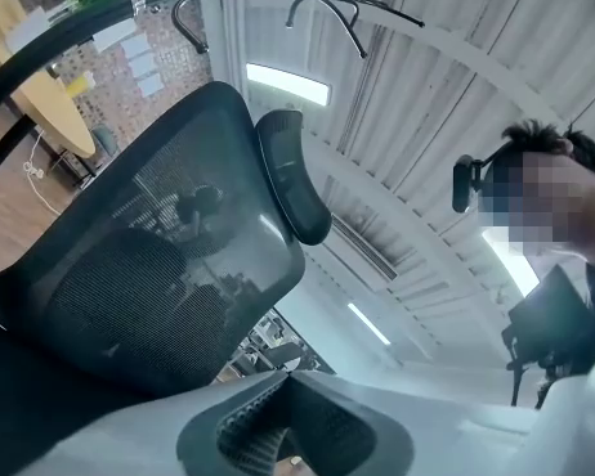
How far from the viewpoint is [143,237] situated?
22.7 centimetres

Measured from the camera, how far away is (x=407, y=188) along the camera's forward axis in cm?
199.2

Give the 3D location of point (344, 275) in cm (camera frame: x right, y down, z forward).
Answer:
(90.1, 70.9, 359.7)

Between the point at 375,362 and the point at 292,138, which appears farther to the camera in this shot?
the point at 375,362

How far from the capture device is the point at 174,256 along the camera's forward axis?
0.885ft

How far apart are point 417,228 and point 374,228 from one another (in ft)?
2.285

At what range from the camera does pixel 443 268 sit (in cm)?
186.5

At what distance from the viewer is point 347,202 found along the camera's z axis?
2.796 metres

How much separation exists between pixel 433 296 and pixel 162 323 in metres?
3.150

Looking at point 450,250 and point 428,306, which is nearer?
point 450,250

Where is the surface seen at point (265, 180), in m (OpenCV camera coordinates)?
(-0.066, -0.123, 0.410)

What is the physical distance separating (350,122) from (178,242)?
2.323 metres

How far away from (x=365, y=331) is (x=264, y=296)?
4147mm

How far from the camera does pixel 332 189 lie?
9.349 ft

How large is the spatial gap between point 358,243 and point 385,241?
38.2 centimetres

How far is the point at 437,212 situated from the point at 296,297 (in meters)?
3.226

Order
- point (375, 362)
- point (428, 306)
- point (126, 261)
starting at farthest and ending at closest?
point (375, 362)
point (428, 306)
point (126, 261)

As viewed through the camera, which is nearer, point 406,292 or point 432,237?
point 432,237

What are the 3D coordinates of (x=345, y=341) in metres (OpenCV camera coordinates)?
(1.090, 2.229, 3.797)

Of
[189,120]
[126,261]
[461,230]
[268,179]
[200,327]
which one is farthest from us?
[461,230]

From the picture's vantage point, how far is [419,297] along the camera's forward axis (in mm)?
2672

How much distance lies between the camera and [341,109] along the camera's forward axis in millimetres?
2007

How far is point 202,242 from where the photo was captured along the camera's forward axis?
0.309 meters
